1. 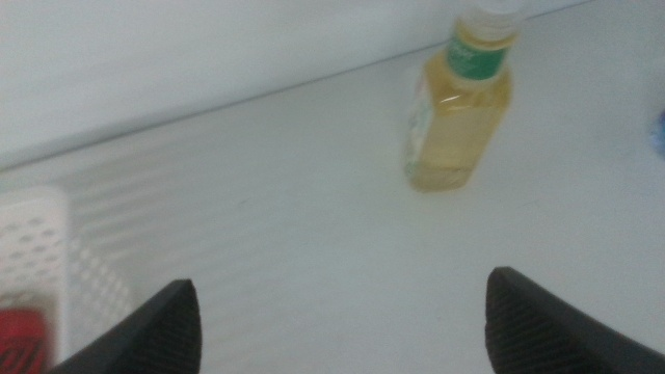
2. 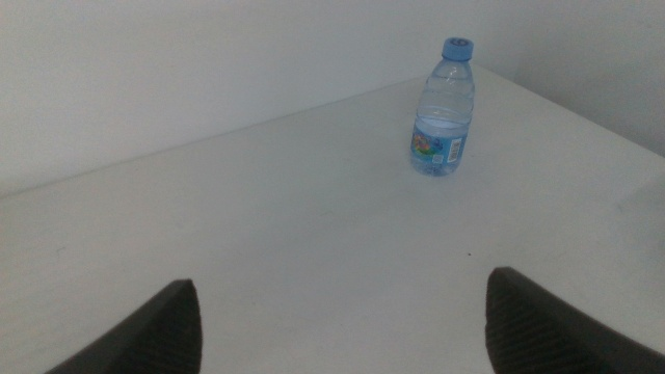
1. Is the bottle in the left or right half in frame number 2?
right
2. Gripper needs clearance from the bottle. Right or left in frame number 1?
left
